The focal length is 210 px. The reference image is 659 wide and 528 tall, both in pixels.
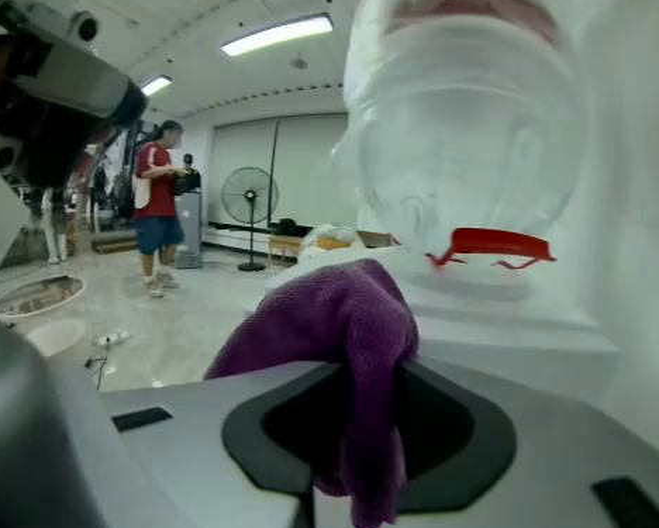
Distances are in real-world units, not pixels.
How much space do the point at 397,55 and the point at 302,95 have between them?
3958 mm

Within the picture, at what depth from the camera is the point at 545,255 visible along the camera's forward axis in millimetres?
108

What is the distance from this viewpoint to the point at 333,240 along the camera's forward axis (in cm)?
259.6

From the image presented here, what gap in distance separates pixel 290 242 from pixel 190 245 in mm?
1422

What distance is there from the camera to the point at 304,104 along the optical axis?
3.035 meters

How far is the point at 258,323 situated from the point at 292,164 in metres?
3.813

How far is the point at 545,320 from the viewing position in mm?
100

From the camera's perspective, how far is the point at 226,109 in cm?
365.3

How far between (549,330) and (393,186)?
6.30 inches

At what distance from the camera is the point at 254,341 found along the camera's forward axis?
10.9 cm

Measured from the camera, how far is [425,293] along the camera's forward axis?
5.68 inches

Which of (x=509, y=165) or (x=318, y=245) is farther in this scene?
(x=318, y=245)

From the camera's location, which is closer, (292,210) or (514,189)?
(514,189)

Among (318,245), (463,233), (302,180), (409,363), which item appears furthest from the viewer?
(302,180)

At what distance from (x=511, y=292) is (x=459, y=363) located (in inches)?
3.73

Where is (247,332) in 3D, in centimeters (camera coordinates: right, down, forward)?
(-4.4, 3.6, 11.1)

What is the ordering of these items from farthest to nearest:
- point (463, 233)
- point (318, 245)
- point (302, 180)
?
1. point (302, 180)
2. point (318, 245)
3. point (463, 233)

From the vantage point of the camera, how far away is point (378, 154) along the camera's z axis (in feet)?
0.527

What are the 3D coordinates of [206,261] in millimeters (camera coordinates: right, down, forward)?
(-1970, -28, 3313)

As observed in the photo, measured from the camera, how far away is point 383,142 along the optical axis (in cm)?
15.1

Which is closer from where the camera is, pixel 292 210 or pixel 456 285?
pixel 456 285

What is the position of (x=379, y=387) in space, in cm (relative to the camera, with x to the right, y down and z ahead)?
(2.1, 5.9, 9.1)

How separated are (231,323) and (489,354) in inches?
74.78
